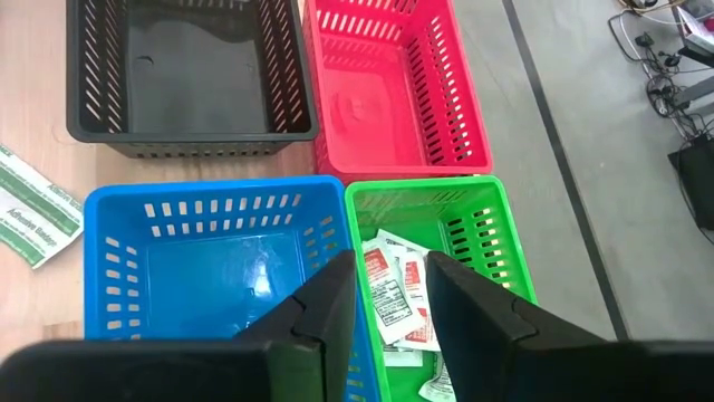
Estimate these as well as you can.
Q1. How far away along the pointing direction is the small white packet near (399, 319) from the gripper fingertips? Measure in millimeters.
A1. 87 mm

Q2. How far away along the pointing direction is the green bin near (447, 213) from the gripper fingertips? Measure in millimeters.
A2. 147 mm

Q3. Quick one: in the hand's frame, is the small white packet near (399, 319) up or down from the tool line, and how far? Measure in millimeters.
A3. 90 mm down

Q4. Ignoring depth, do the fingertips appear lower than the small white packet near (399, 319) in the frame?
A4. no

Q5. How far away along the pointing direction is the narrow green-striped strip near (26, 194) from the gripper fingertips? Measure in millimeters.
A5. 78 mm

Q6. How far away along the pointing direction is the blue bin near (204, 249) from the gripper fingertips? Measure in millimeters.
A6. 89 mm

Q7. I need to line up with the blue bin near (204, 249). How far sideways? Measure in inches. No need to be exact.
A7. 4 in to the left

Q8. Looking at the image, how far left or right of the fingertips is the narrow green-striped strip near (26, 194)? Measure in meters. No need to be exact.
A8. 0.18 m to the left

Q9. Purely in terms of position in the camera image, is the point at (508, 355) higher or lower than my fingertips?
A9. lower

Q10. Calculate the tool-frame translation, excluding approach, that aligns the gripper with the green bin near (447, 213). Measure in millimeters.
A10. 55 mm to the right, 44 mm down

